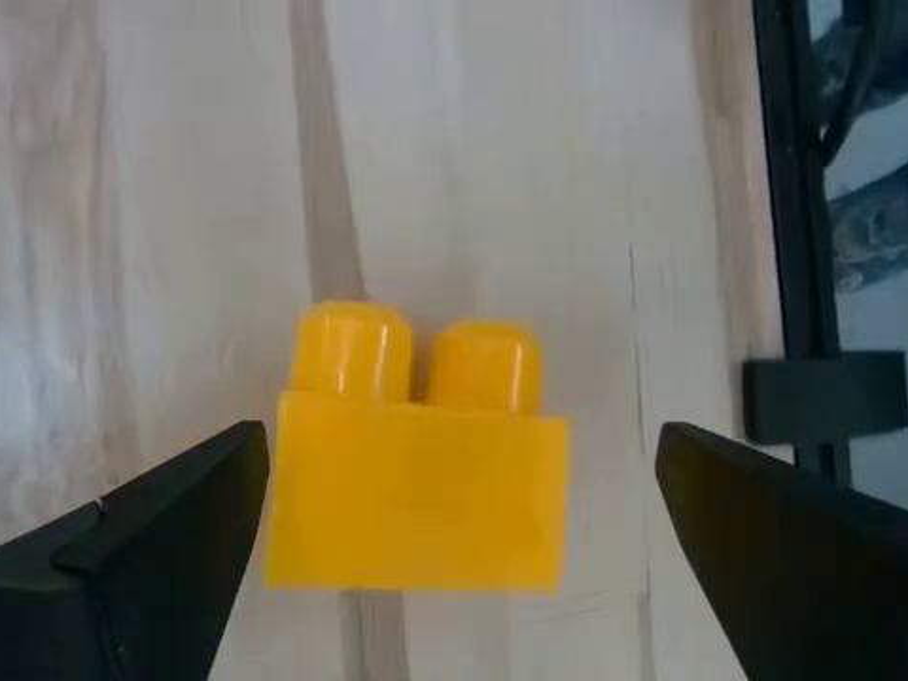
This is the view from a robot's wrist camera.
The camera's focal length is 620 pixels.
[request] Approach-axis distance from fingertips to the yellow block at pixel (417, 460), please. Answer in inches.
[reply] 0.4in
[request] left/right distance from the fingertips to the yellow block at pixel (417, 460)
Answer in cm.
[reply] Left: 1.0cm
